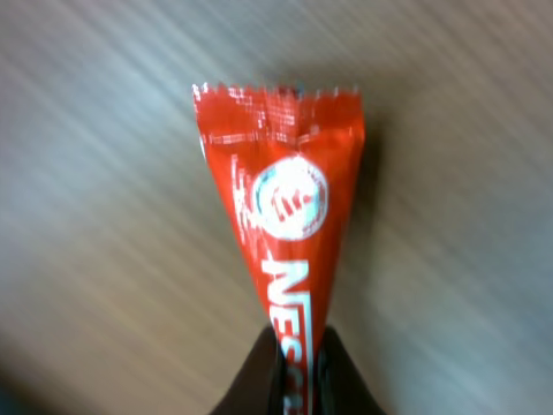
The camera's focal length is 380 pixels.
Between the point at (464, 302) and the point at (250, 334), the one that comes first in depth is the point at (464, 302).
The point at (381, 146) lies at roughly 8.3 centimeters from the camera.
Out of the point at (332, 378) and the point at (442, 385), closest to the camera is the point at (332, 378).
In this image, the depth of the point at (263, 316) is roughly 12.4 centimeters.
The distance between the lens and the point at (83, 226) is 13.7 centimeters.
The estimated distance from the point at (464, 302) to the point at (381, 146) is 4.7 centimeters.
